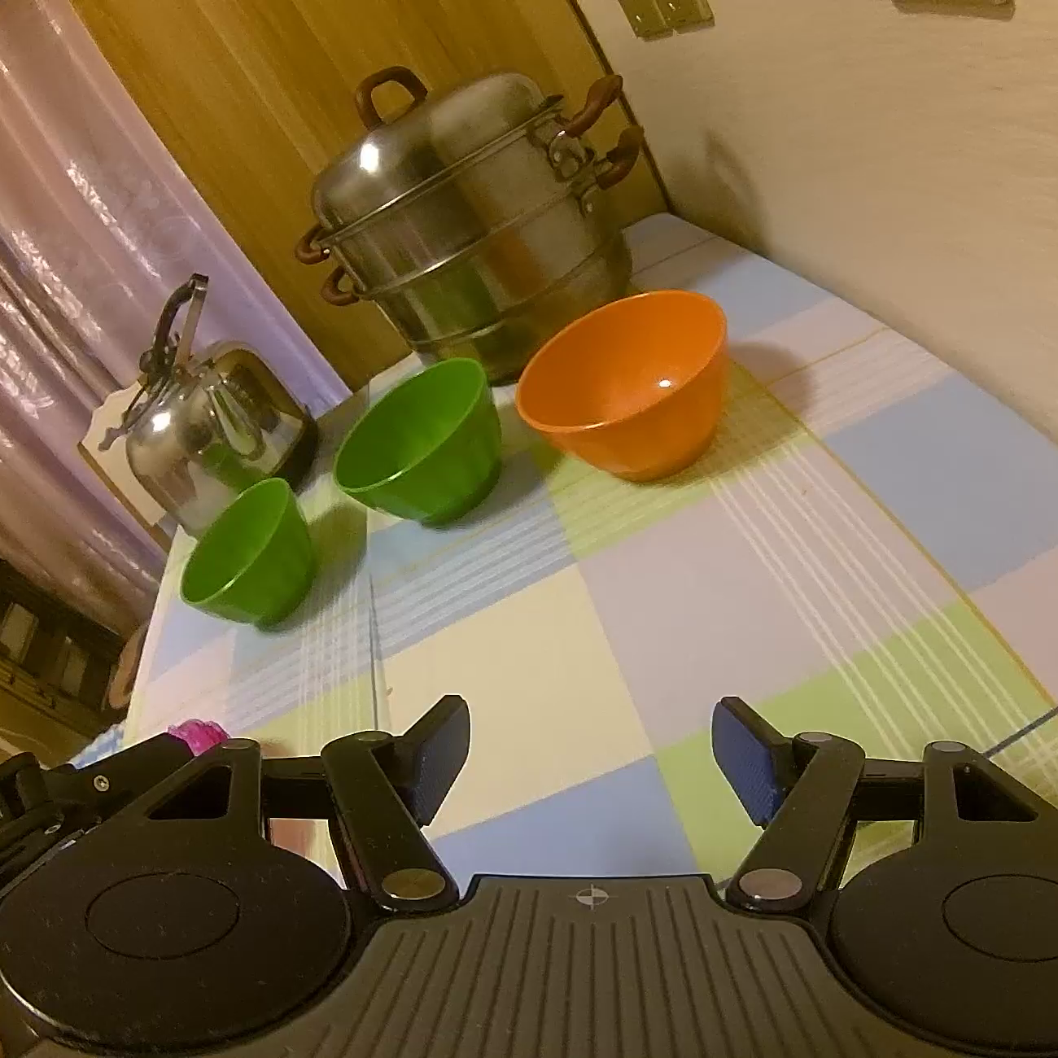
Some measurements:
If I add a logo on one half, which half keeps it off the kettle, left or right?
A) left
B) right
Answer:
B
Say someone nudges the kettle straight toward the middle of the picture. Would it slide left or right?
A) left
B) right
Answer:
B
